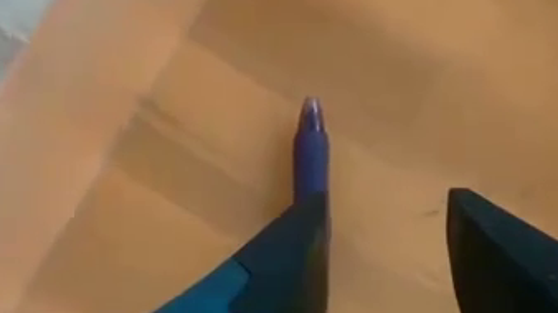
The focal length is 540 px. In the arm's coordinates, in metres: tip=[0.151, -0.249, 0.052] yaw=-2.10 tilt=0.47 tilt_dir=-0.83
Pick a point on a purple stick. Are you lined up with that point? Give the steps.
Purple stick: at (309, 154)
Where the gripper would land: (348, 195)
Error right in the picture: about -0.013 m
Error up in the picture: about 0.013 m
Picture right, in the arm's axes = (cos(yaw), sin(yaw)) = (cos(-2.10), sin(-2.10)) = (-0.505, -0.863)
Picture up, in the arm's axes = (-sin(yaw), cos(yaw)) = (0.863, -0.505)
Move = error right * picture right + error up * picture up = -0.013 * (-0.505, -0.863) + 0.013 * (0.863, -0.505) = (0.018, 0.005) m
Goal = tip + move = (0.151, -0.249) + (0.018, 0.005) = (0.169, -0.244) m
Distance to move = sqrt(0.018^2 + 0.005^2) = 0.019 m
Lined up (within 0.02 m)? 0.019 < 0.02, so yes
